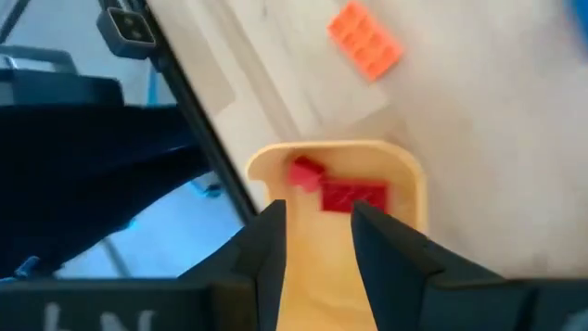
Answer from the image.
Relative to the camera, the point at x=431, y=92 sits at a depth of 0.264 metres.
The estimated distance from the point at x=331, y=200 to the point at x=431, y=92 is 0.132 metres.
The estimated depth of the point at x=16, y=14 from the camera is 1.719 metres.
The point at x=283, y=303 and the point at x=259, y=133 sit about 0.183 metres from each other.
